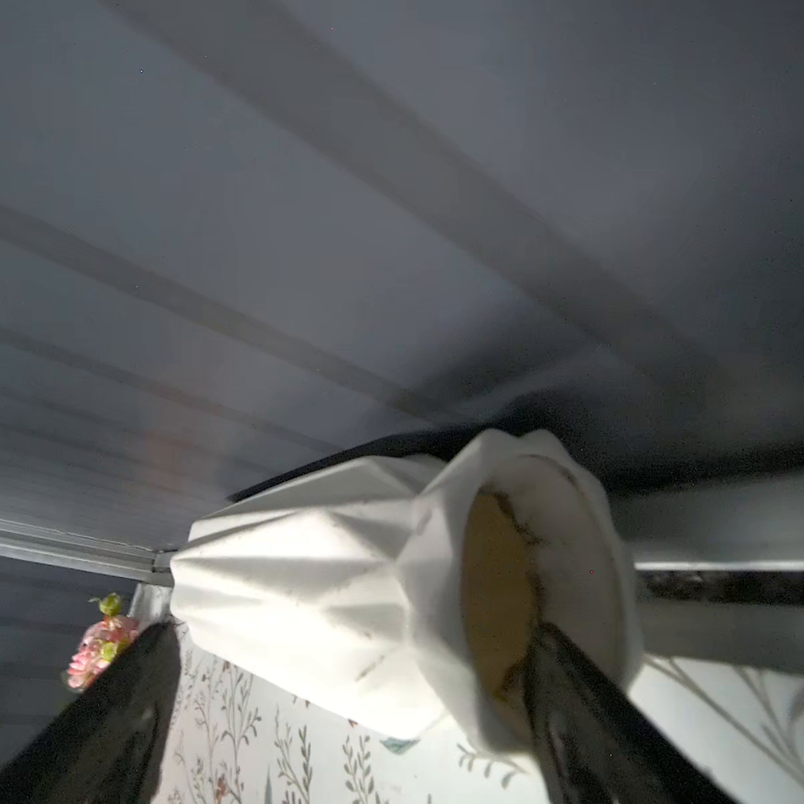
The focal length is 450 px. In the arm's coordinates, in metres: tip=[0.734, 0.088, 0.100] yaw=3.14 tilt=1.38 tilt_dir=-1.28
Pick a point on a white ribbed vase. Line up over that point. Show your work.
White ribbed vase: at (322, 584)
Where the gripper would land: (387, 657)
Offset right in the picture ≈ -0.011 m
Offset up in the picture ≈ 0.017 m
Picture right, in the arm's axes = (cos(yaw), sin(yaw)) = (cos(3.14), sin(3.14)) = (-1.000, 0.002)
Picture up, in the arm's axes = (-sin(yaw), cos(yaw)) = (-0.002, -1.000)
Move = offset right · picture right + offset up · picture up = -0.011 · (-1.000, 0.002) + 0.017 · (-0.002, -1.000) = (0.011, -0.017) m
Target = tip + move = (0.734, 0.088) + (0.011, -0.017) = (0.745, 0.071) m
Length of the move = √(0.011² + (-0.017)²) = 0.02025 m
Lined up already (within 0.02 m)? 0.02025 ≥ 0.02, so no
